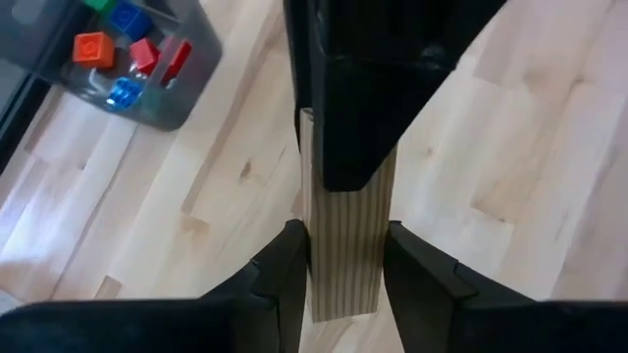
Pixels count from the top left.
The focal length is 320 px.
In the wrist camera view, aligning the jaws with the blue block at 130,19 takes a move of twenty-two centimetres to the left and ten centimetres up.
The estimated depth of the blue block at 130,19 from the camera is thirty-five centimetres.
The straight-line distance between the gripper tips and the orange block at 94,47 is thirty-nine centimetres.
